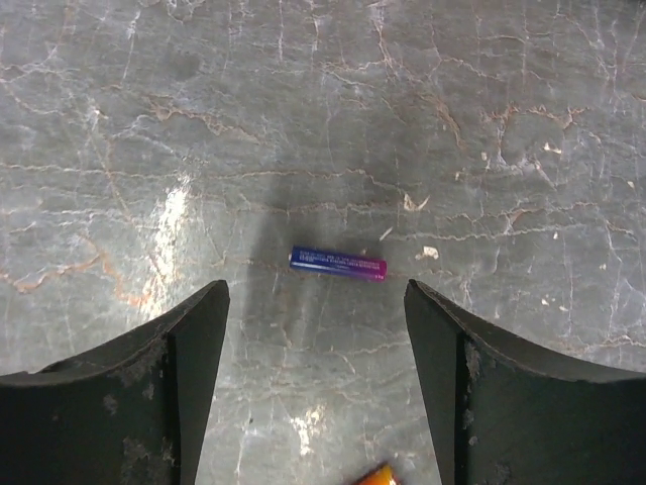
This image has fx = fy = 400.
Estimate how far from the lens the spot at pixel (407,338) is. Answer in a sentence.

It's roughly 18.9cm from the lens.

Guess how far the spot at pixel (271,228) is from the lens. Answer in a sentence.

Its depth is about 17.9cm.

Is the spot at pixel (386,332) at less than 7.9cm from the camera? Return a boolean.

false

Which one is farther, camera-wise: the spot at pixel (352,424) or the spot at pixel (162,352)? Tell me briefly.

Probably the spot at pixel (352,424).

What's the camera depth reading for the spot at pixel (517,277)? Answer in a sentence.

The depth is 19.1cm.

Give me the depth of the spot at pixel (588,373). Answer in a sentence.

The spot at pixel (588,373) sits about 6.5cm away.

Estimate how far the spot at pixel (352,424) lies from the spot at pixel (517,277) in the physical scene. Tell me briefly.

roughly 10.7cm

